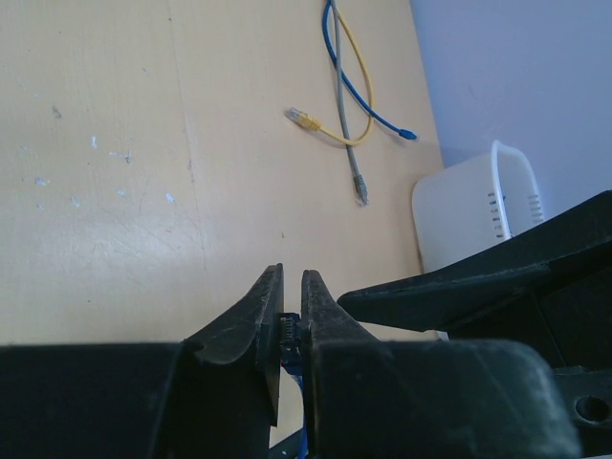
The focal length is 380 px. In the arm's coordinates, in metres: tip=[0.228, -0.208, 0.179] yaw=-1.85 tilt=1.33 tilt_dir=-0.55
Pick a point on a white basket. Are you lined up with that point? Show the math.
White basket: pixel (479, 203)
Where the gripper would land if lowered straight down: (122, 311)
Error right in the image ≈ 0.412 m
Error up in the image ≈ 0.171 m
Image right, in the arm's axes = (cos(yaw), sin(yaw)) = (cos(-1.85), sin(-1.85)) = (-0.276, -0.961)
Image up, in the arm's axes = (-sin(yaw), cos(yaw)) = (0.961, -0.276)
Move = error right × image right + error up × image up = 0.412 × (-0.276, -0.961) + 0.171 × (0.961, -0.276) = (0.051, -0.443) m
Target = tip + move = (0.228, -0.208) + (0.051, -0.443) = (0.279, -0.651) m
Length of the move = √(0.051² + (-0.443)²) = 0.446 m
Lined up (within 0.02 m)? 0.446 ≥ 0.02, so no
